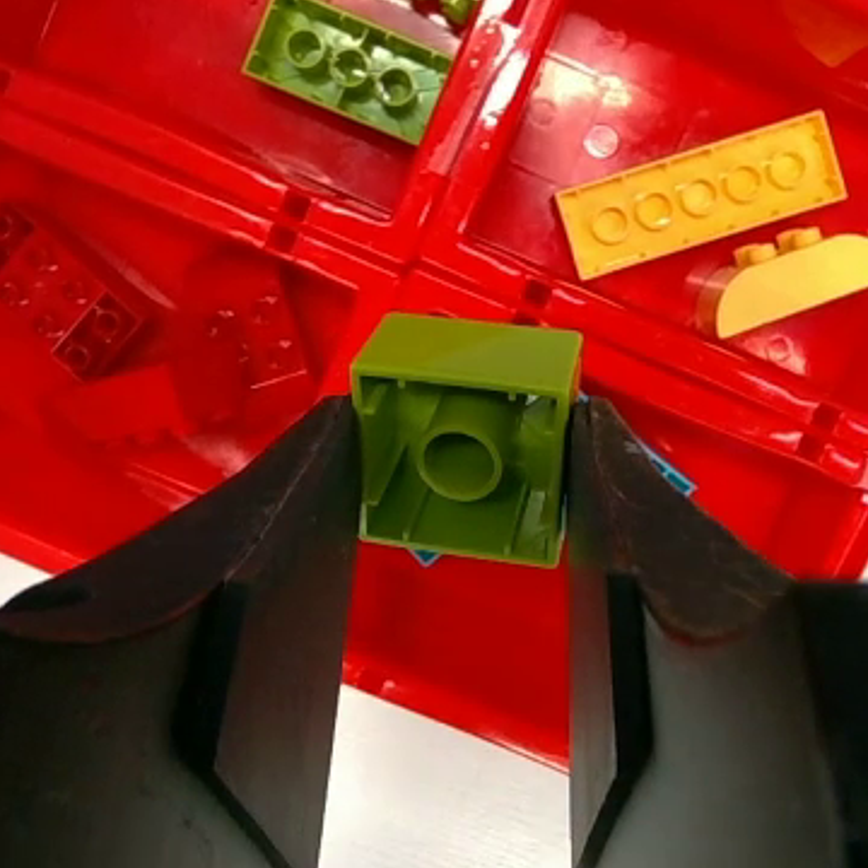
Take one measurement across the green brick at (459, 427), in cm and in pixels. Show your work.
Physical span: about 3.6 cm
Endpoints: (447, 553), (470, 320)
Span in pixels = sqrt((470 - 447)^2 + (553 - 320)^2) = 234 px
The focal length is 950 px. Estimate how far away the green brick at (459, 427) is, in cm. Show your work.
Distance from the camera = focal length * physical span / span in pixels = 950 * 3.6 / 234 = 14.6 cm
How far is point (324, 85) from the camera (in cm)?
31.4
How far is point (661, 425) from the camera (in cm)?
33.3
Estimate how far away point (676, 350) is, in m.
0.26
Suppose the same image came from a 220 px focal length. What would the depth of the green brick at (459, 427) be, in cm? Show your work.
Distance from the camera = focal length * physical span / span in pixels = 220 * 3.6 / 234 = 3.4 cm
